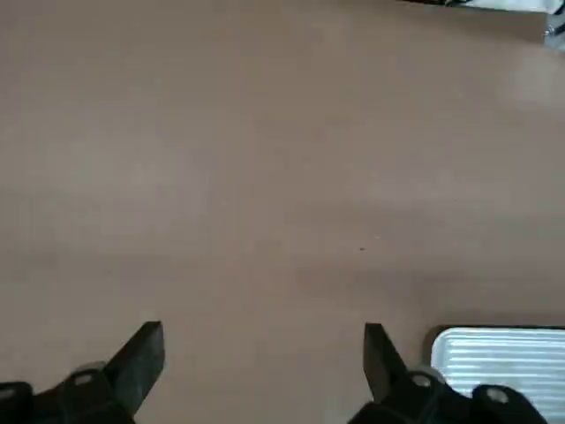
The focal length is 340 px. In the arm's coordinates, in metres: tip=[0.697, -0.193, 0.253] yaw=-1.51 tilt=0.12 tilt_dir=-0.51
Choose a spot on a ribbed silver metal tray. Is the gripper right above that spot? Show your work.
Ribbed silver metal tray: at (523, 359)
Where the gripper would land: (266, 253)
Error right in the image ≈ 0.323 m
Error up in the image ≈ -0.137 m
Image right, in the arm's axes = (cos(yaw), sin(yaw)) = (cos(-1.51), sin(-1.51)) = (0.061, -0.998)
Image up, in the arm's axes = (-sin(yaw), cos(yaw)) = (0.998, 0.061)
Move = error right · image right + error up · image up = 0.323 · (0.061, -0.998) + (-0.137) · (0.998, 0.061) = (-0.117, -0.331) m
New position = tip + move = (0.697, -0.193) + (-0.117, -0.331) = (0.580, -0.524) m
Distance to move = √((-0.117)² + (-0.331)²) = 0.351 m
Lined up (within 0.02 m)? 0.351 ≥ 0.02, so no
